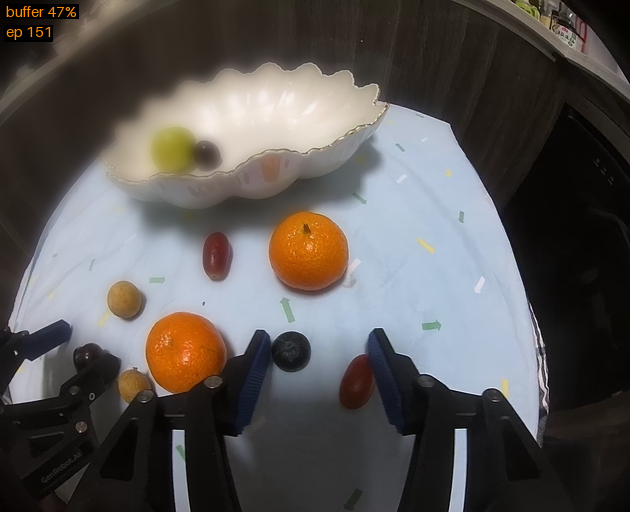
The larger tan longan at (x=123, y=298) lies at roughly 121 millimetres from the camera.
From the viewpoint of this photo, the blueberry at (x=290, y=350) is 120 millimetres away.
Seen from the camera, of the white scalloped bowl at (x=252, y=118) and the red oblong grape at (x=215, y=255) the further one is the white scalloped bowl.
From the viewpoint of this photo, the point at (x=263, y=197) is 159 millimetres away.
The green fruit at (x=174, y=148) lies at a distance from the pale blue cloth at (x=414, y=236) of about 223 millimetres.
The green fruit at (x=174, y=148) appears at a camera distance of 175 millimetres.
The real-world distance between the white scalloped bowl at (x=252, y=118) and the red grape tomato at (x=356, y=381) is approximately 311 millimetres.
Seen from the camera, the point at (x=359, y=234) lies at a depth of 171 millimetres.
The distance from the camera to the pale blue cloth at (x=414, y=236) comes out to 171 millimetres.
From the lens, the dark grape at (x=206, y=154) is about 192 millimetres away.
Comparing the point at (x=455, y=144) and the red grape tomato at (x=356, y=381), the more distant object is the point at (x=455, y=144).
